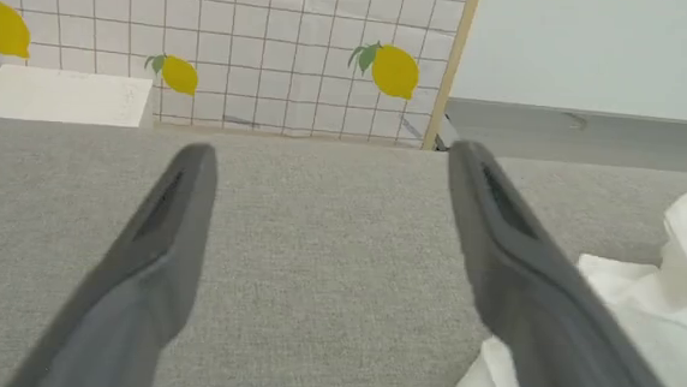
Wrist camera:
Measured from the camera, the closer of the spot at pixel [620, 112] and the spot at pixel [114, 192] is the spot at pixel [114, 192].
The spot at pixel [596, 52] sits 1190 mm from the camera.
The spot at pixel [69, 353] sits 68 mm from the camera.
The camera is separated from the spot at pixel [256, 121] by 941 mm.
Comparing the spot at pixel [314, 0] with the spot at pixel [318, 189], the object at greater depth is the spot at pixel [314, 0].
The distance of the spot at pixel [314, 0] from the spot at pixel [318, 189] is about 552 mm.
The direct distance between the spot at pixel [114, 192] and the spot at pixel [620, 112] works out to 1234 mm.
